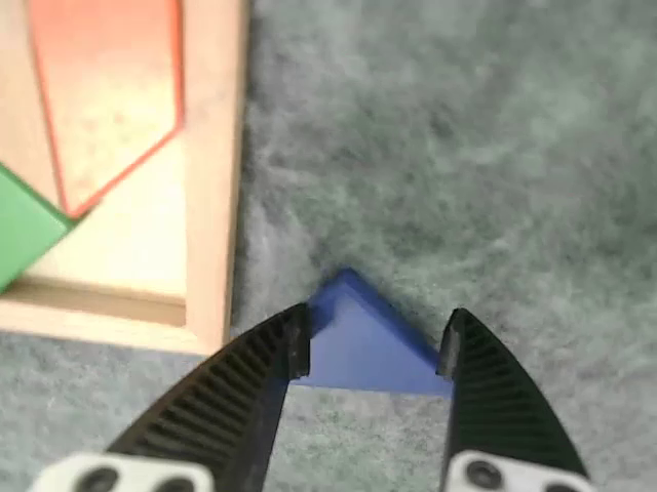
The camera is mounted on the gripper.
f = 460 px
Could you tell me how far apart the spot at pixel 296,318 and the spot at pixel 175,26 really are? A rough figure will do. 3 in
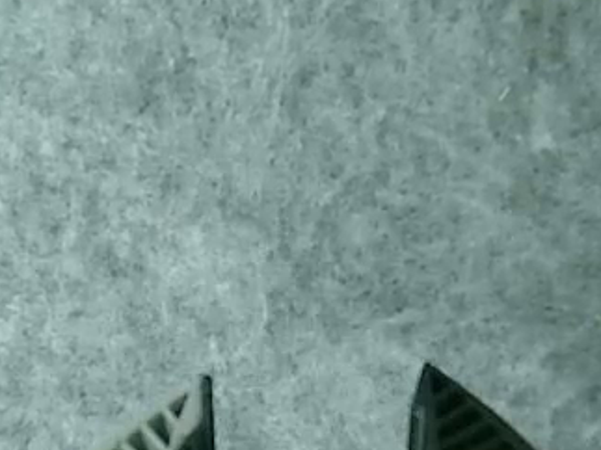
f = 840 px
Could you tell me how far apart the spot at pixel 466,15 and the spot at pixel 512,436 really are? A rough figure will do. 3 in
